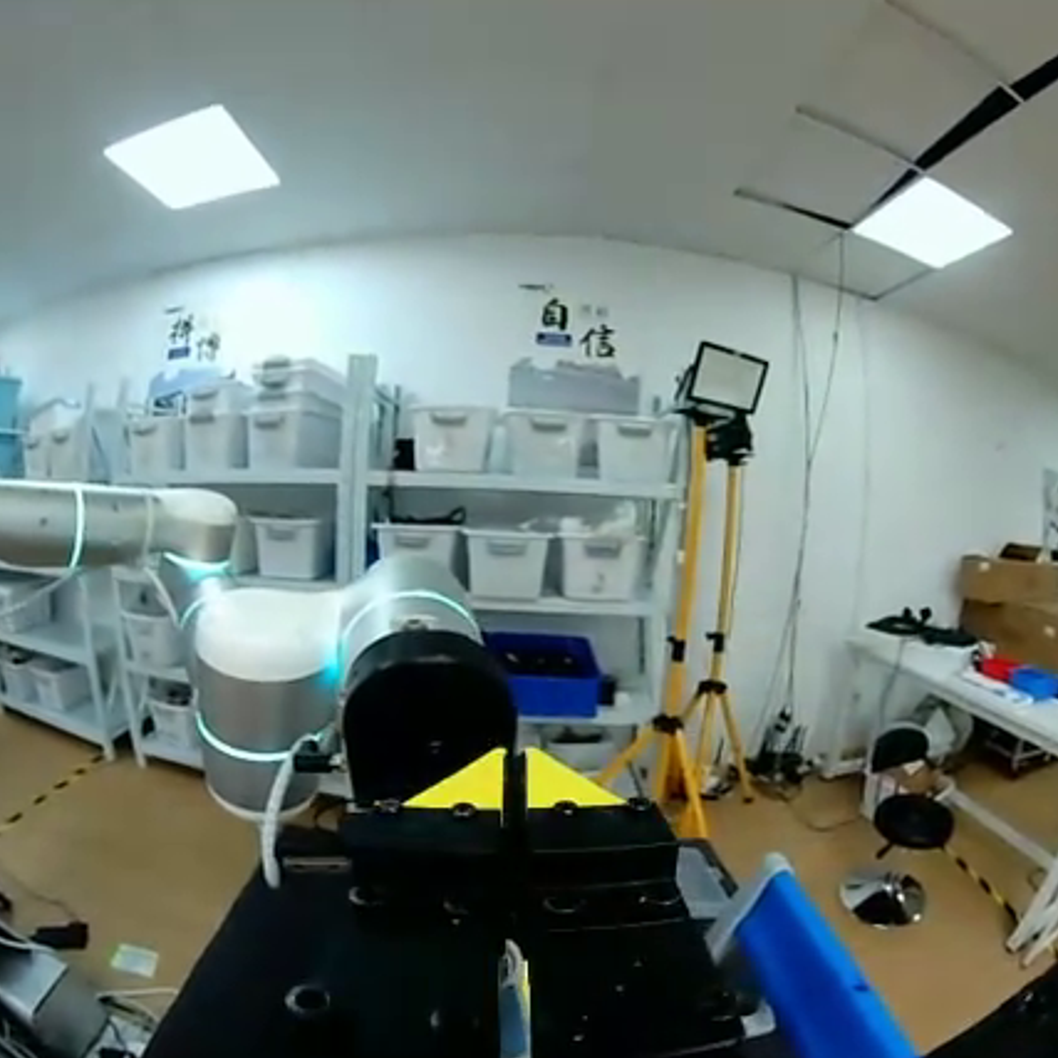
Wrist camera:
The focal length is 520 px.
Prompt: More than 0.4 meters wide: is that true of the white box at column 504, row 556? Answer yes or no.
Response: No

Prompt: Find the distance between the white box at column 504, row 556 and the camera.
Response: 1.7 meters

